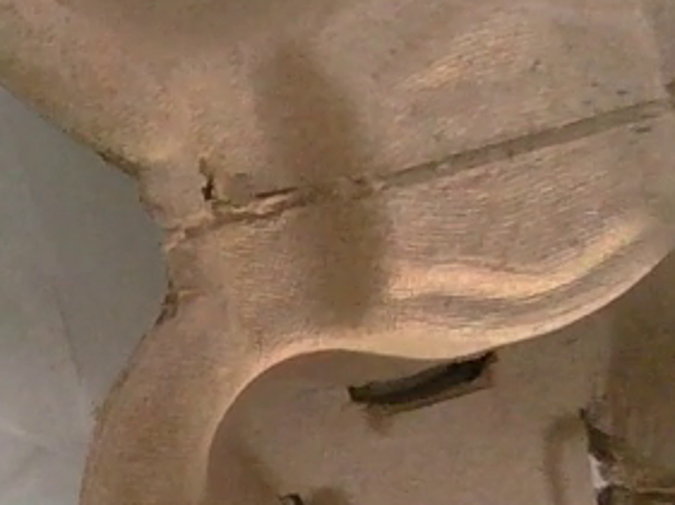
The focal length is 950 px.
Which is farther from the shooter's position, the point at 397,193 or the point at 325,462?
the point at 325,462

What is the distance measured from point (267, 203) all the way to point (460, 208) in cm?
1.8

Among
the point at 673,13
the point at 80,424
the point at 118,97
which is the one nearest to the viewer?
the point at 118,97

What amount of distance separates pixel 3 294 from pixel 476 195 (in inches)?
2.73

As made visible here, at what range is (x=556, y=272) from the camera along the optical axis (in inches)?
3.85

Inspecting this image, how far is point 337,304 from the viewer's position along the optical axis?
0.09 metres

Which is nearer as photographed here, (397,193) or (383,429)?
(397,193)

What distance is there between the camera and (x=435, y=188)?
0.09 m

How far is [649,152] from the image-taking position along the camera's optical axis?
0.333ft

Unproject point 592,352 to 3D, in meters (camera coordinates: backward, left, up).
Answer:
(-0.141, -0.036, -0.014)

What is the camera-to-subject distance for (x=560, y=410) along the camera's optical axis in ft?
0.46

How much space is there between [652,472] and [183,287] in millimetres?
81

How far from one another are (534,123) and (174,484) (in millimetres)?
49

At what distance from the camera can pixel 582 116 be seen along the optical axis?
99 mm

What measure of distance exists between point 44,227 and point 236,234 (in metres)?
0.05

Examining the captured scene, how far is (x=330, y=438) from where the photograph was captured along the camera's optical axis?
0.427ft

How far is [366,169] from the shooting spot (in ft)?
0.30

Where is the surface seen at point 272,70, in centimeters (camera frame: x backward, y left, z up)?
(-9.2, 0.6, 1.7)

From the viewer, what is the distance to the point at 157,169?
3.58 inches

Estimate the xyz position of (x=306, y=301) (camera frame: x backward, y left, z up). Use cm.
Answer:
(-9.3, 0.3, -0.5)

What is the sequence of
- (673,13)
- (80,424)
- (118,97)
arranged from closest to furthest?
1. (118,97)
2. (673,13)
3. (80,424)

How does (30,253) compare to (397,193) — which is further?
(30,253)
